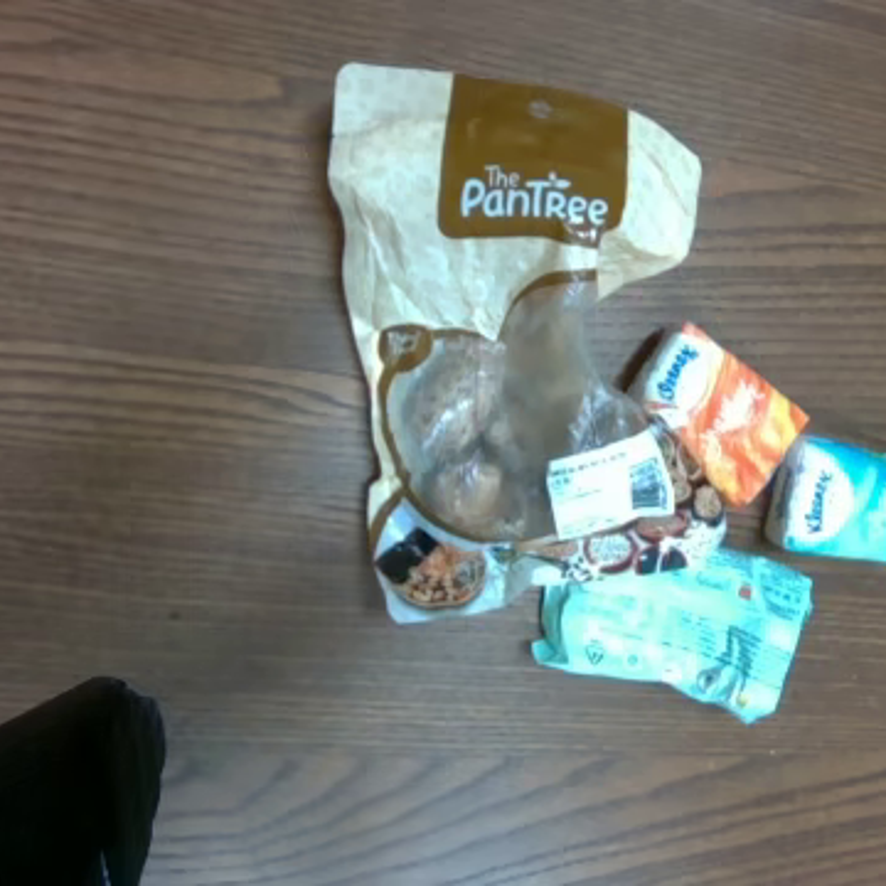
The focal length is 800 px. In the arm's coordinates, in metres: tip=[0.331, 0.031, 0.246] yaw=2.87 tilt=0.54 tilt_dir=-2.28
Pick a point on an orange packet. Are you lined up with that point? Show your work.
Orange packet: at (734, 422)
Where the gripper would land: (378, 544)
Gap right in the image ~ 0.152 m
Gap up in the image ~ 0.054 m
Image right, in the arm's axes = (cos(yaw), sin(yaw)) = (cos(2.87), sin(2.87)) = (-0.963, 0.268)
Image up, in the arm's axes = (-sin(yaw), cos(yaw)) = (-0.268, -0.963)
Move = gap right * image right + gap up * image up = 0.152 * (-0.963, 0.268) + 0.054 * (-0.268, -0.963) = (-0.161, -0.011) m
Target = tip + move = (0.331, 0.031) + (-0.161, -0.011) = (0.170, 0.020) m
Length of the move = sqrt((-0.161)**2 + (-0.011)**2) = 0.161 m
Lined up (within 0.02 m)? 0.161 >= 0.02, so no
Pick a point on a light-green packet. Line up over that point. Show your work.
Light-green packet: at (690, 628)
Where the gripper would land: (378, 544)
Gap right in the image ~ 0.134 m
Gap up in the image ~ -0.037 m
Image right, in the arm's axes = (cos(yaw), sin(yaw)) = (cos(2.87), sin(2.87)) = (-0.963, 0.268)
Image up, in the arm's axes = (-sin(yaw), cos(yaw)) = (-0.268, -0.963)
Move = gap right * image right + gap up * image up = 0.134 * (-0.963, 0.268) + (-0.037) * (-0.268, -0.963) = (-0.119, 0.072) m
Target = tip + move = (0.331, 0.031) + (-0.119, 0.072) = (0.212, 0.103) m
Length of the move = sqrt((-0.119)**2 + 0.072**2) = 0.139 m
Lined up before moving (within 0.02 m)? 0.139 >= 0.02, so no
